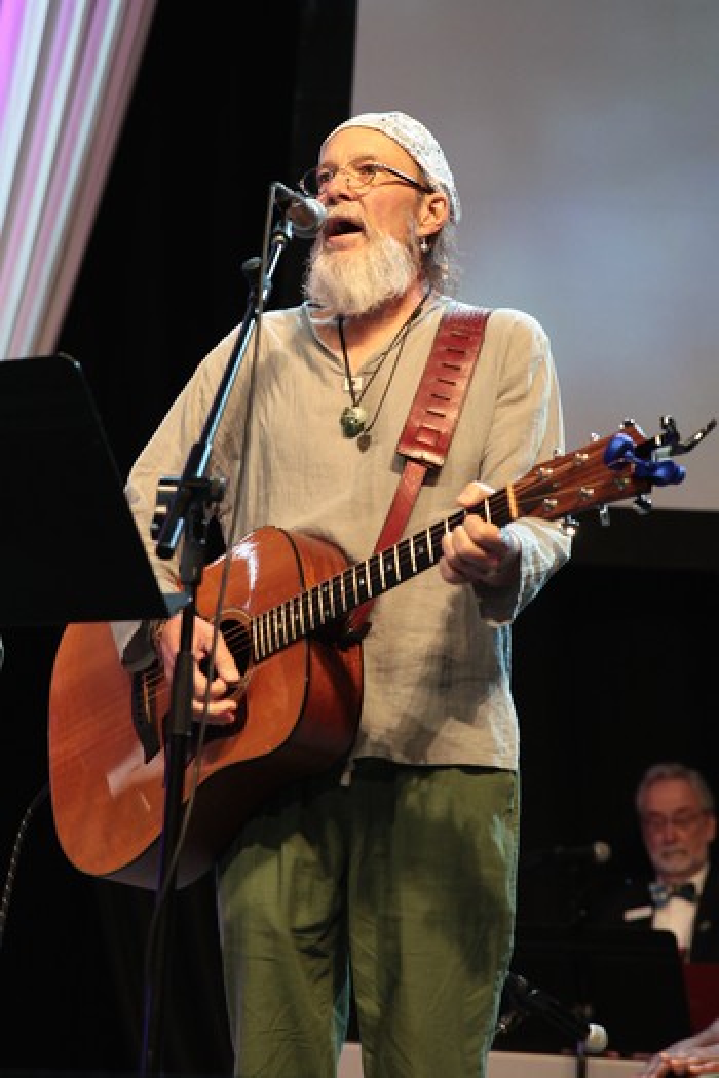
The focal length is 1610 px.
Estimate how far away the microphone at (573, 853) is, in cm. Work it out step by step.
Opposite edges: (527, 853), (611, 853)
True span across the line of sight ≈ 27.0 cm
Span in the image = 611 - 527 = 84 px
Depth = focal length × true span / span in the image = 1610 × 27.0 / 84 = 517.5 cm
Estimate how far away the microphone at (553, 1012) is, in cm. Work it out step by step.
Opposite edges: (498, 1017), (608, 1037)
True span across the line of sight ≈ 26.6 cm
Span in the image = √((608 - 498)² + (1037 - 1017)²) = 112 px
Depth = focal length × true span / span in the image = 1610 × 26.6 / 112 = 382.4 cm
